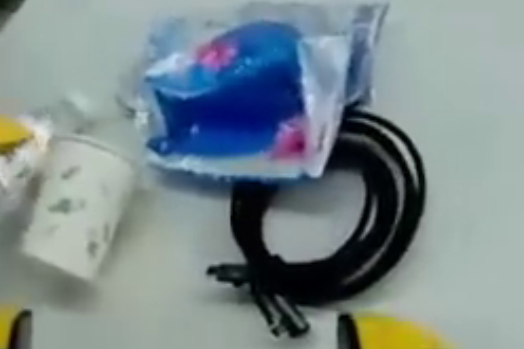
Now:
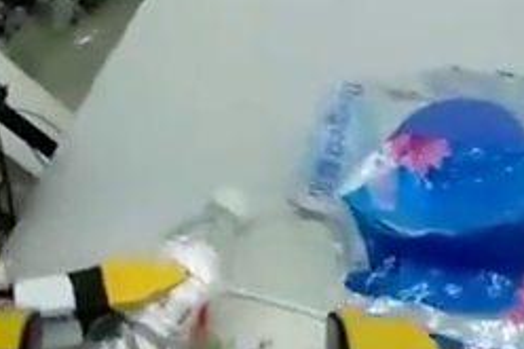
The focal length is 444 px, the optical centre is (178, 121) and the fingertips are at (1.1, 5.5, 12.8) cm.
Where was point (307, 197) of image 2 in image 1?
[131, 98]
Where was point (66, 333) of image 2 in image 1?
out of view
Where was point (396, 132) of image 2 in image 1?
[203, 45]
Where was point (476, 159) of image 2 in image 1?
[252, 50]
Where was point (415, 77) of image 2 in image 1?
[229, 10]
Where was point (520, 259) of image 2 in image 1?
[275, 108]
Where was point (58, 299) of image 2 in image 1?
out of view
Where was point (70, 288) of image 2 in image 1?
out of view
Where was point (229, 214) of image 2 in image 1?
[74, 108]
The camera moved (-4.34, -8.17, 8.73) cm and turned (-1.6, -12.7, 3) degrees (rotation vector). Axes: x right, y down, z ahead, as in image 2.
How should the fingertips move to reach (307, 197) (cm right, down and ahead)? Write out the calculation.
In image 1: (131, 98)
Lens distortion: small
Corrected for the turn = (131, 98) rotated by (1.6, 12.7, -3) degrees = (228, 85)
Shift in y = 85 - 197 = -112 px
Pixels from centre = 85 - 121 = -36 px
Depth = (focal length · move down - pixels from centre · move ahead) / shift = (444 · (-8.17) - (-36) · 8.73) / (-112) = (-3627.48 - (-314.28)) / (-112) = -3313.2 / (-112) = 29.6 cm
Right of the camera ≈ 9.0 cm
Down from the camera ≈ 5.3 cm
Offset = (right, down, depth) - fingertips = (9.0, 5.3, 29.6) - (1.1, 5.5, 12.8) = (7.9, -0.2, 16.8) cm
Between the fingers? no
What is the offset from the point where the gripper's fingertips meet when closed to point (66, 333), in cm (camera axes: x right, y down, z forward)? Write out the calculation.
In image 1: out of view, so can't triangulate
Depth by eye ≈ 22.4 cm
Right of the camera ≈ -6.3 cm
Down from the camera ≈ 11.9 cm
Offset = (right, down, depth) - fingertips = (-6.3, 11.9, 22.4) - (1.1, 5.5, 12.8) = (-7.4, 6.4, 9.6) cm
Between the fingers? no
